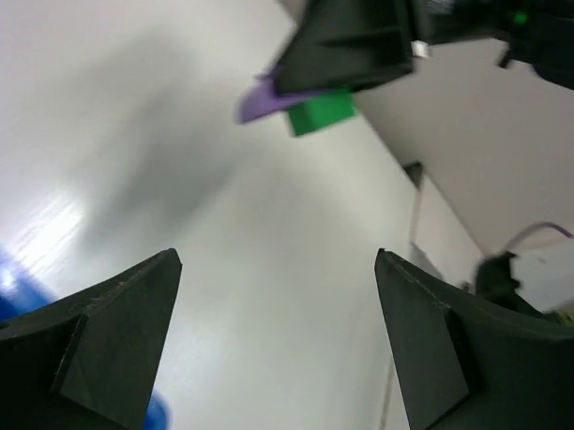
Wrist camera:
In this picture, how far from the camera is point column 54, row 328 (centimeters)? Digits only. 8
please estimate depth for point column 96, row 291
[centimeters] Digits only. 10
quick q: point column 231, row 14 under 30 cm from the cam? No
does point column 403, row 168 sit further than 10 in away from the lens Yes
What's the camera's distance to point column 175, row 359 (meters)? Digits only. 0.29
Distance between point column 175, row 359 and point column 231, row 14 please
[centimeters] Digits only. 41
